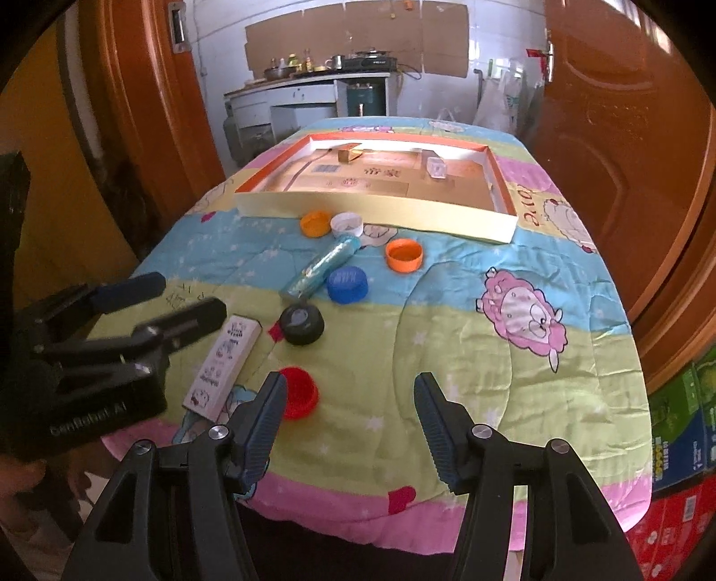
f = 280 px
[request] What's the distance from my viewpoint to the white flat box @ (224, 367)?
[reply] 164 mm.
[request] Give the range difference of the white cap @ (347, 224) relative to the teal tube @ (322, 267).
[reply] 38 mm.
[request] Quick one: depth of the red cap @ (299, 392)?
[reply] 153 mm.
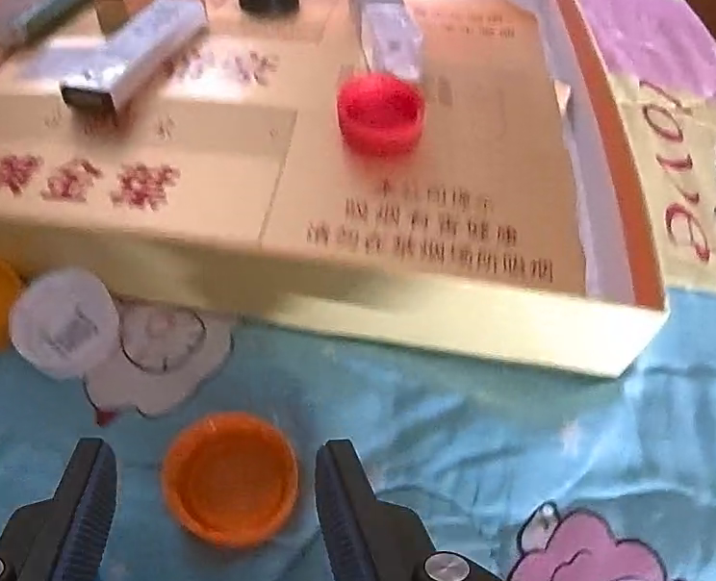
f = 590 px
[request] What's the distance from my viewpoint to the orange cap @ (228, 476)?
[reply] 132 mm.
[request] Give the range difference of the shallow box @ (607, 122) relative to pixel (101, 277).
[reply] 34 mm.
[request] Quick one: depth of pixel (11, 568)?
[reply] 68 mm.
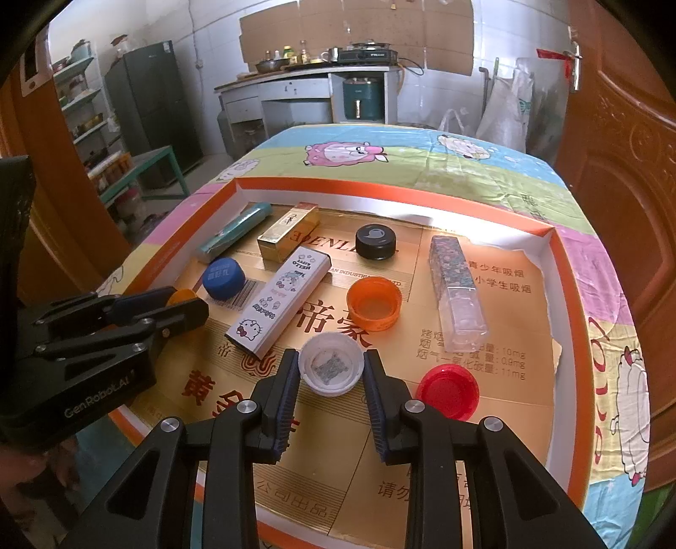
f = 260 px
[request] What's the distance from my viewpoint to the black cap @ (376, 241)?
[reply] 178 mm.
[request] Quick one: depth of the red cap @ (448, 391)?
[reply] 109 mm.
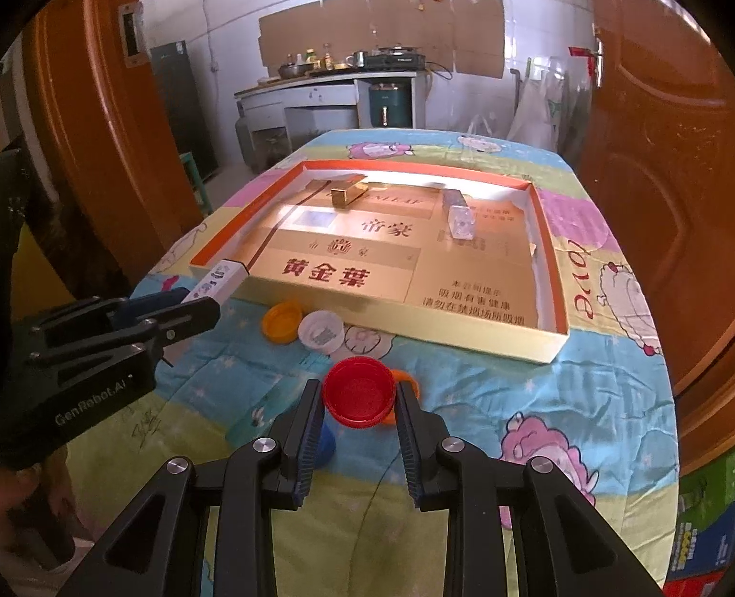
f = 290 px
[request] What's the distance from my viewpoint to the orange cap @ (281, 320)?
[reply] 208 mm.
[request] Quick one: depth of the white cap @ (320, 329)?
[reply] 196 mm.
